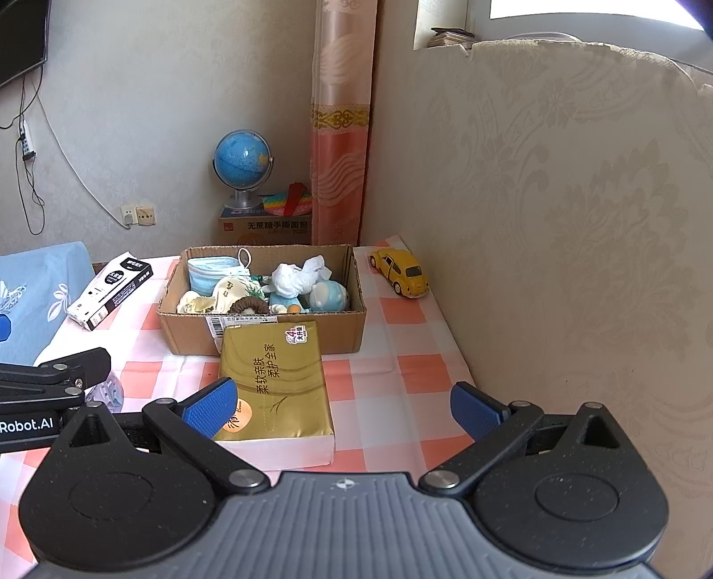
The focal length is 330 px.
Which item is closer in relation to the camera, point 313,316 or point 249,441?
point 249,441

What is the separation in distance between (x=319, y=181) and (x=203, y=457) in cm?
89.5

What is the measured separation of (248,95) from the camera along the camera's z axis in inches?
40.03

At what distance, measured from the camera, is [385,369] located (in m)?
0.369

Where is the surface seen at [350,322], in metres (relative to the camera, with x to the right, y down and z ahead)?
(0.003, 0.018, 0.351)

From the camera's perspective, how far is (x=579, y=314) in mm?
208

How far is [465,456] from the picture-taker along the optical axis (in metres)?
0.063

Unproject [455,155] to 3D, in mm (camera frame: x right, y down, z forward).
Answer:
(141, -196, 388)

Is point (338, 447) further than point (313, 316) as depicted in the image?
No

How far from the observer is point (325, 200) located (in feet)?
2.967

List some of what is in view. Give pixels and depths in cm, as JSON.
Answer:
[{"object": "cardboard box", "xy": [191, 333], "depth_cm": 33.3}, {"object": "pen box", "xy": [112, 290], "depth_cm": 41.8}, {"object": "toy car", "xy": [401, 271], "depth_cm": 46.9}, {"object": "tissue pack", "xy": [274, 383], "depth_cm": 26.9}]

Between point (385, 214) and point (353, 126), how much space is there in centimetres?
28.2

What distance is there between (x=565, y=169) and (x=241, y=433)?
328 mm

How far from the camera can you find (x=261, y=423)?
24.0 cm

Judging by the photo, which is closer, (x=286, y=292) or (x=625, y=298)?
(x=625, y=298)

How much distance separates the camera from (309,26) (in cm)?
87.8

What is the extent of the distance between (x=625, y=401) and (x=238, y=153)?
1139 millimetres

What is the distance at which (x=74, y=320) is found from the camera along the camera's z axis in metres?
0.384
